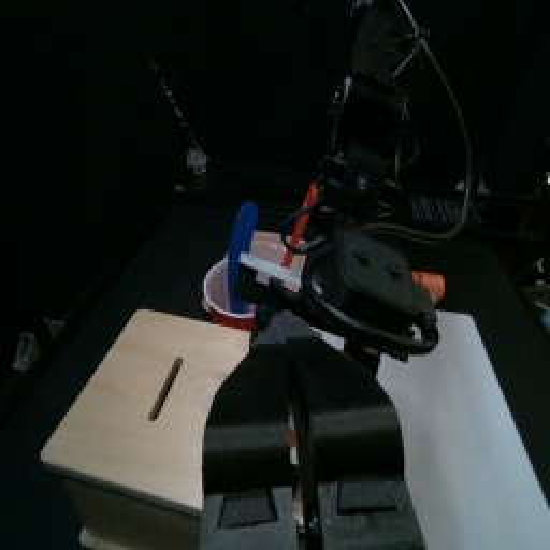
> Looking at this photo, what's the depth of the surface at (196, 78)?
Close to 89.6cm.
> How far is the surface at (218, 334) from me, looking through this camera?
About 34.5cm from the camera.
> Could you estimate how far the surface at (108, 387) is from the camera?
The surface at (108, 387) sits about 29.9cm away.
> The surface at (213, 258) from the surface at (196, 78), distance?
They're about 48.6cm apart.
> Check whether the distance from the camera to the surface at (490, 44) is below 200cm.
yes
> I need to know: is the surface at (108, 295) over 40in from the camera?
no
